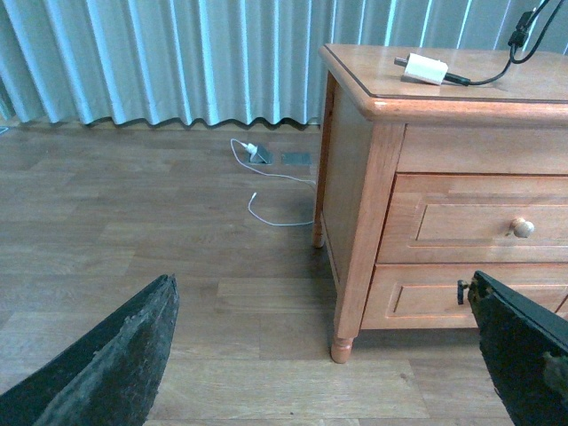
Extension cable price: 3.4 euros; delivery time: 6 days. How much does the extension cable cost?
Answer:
The extension cable costs 3.4 euros.
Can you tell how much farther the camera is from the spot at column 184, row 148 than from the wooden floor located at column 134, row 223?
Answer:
Depth difference is 0.48 m.
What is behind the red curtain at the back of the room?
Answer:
The curtain is blue, not red.
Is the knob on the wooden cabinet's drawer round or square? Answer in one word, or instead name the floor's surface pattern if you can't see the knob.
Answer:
Round
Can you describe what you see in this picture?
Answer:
A room with a plank floor, a wooden chest with drawers on the right, a curtain along the back, some cables, and two dark gripper fingers at the lower edges.
